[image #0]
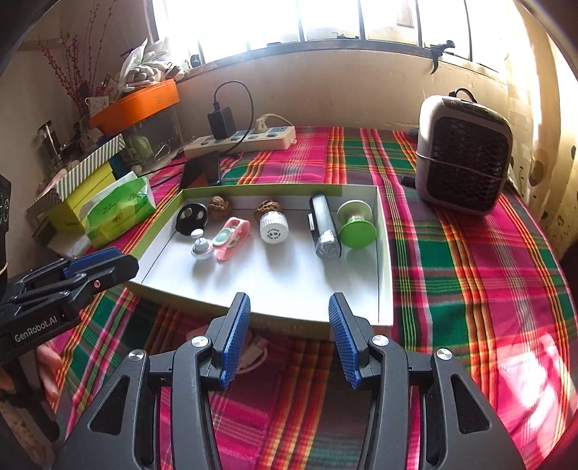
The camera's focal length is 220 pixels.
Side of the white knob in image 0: left.
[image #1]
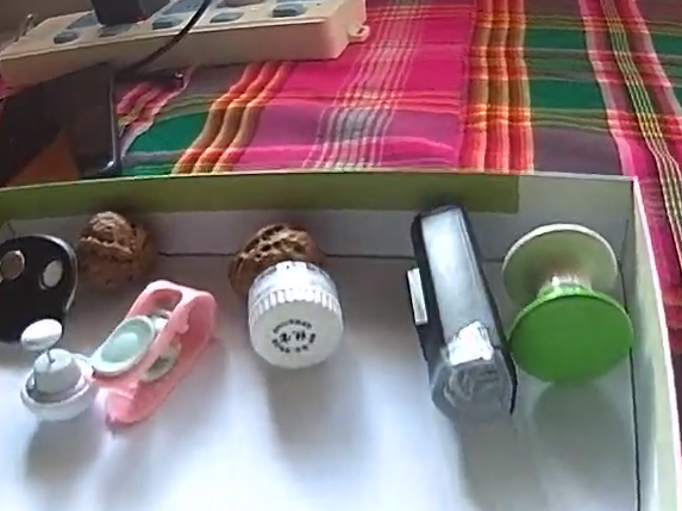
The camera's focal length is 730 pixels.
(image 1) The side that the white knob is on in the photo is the left.
